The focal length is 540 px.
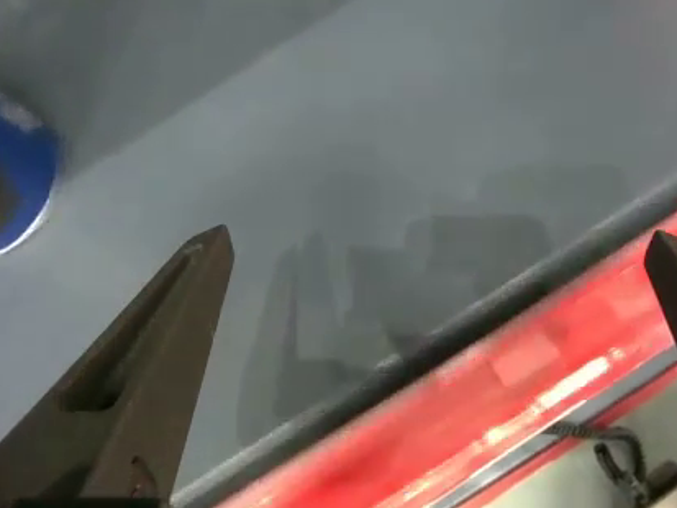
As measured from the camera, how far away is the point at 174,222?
0.207m

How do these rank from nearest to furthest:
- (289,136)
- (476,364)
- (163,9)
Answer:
(476,364) < (289,136) < (163,9)

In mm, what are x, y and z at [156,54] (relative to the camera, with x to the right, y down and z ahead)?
(-78, -86, 247)

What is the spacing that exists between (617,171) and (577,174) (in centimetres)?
1.2

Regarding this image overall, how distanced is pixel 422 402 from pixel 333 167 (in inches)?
3.46

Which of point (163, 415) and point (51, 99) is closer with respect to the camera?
point (163, 415)

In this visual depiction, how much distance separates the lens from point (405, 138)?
0.619 feet

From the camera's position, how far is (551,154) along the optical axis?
0.168 metres

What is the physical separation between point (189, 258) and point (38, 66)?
0.675 feet

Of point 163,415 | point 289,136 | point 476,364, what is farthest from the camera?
point 289,136

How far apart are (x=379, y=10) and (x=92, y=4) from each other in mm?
147

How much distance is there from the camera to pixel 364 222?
0.594 feet

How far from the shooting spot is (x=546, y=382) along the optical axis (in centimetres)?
16.1

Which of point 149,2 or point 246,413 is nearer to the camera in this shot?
point 246,413

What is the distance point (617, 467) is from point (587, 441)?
2.54 inches

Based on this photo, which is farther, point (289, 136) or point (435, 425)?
point (289, 136)

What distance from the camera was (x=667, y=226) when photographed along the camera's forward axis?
147mm

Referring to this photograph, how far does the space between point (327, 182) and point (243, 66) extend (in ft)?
0.233

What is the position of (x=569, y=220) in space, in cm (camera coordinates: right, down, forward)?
(7.0, -1.0, 15.7)

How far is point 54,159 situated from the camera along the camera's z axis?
0.759 feet

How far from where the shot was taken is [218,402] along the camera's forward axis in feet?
0.568

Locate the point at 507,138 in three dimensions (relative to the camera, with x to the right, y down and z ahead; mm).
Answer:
(57, -38, 175)

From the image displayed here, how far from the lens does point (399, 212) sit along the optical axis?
7.01 inches
